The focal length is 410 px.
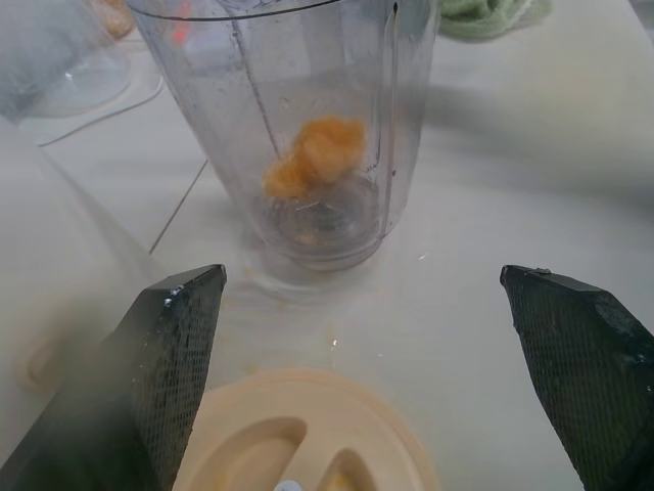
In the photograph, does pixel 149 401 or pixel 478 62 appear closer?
pixel 149 401

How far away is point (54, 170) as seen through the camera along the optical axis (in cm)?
16.0

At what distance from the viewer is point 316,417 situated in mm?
174

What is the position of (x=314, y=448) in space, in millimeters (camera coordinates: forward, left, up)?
(164, 4, -84)

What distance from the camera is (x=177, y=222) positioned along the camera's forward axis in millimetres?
297

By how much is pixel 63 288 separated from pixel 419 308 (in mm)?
170

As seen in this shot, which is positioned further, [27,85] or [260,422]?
[27,85]

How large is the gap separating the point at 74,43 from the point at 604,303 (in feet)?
1.848

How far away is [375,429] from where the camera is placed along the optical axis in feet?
0.562

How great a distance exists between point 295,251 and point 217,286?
0.528 ft

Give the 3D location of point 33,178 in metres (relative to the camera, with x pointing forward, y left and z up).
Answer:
(0.144, 0.106, 0.024)

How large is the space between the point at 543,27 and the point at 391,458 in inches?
18.14

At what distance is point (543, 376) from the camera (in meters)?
0.082

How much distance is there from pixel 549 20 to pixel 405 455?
47.2 cm

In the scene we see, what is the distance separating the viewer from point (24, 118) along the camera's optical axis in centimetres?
43.5

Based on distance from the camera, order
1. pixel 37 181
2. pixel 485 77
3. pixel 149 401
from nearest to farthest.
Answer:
1. pixel 149 401
2. pixel 37 181
3. pixel 485 77

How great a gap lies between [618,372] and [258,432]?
0.496 feet

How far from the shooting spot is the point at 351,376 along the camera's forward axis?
0.666 ft

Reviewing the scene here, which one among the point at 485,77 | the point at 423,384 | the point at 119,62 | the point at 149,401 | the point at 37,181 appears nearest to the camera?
the point at 149,401

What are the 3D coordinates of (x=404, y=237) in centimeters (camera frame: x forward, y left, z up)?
(25.8, -5.1, 0.5)

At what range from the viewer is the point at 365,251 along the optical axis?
0.817 feet

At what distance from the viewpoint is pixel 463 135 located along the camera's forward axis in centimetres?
31.5

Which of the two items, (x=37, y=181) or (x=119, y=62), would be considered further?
(x=119, y=62)
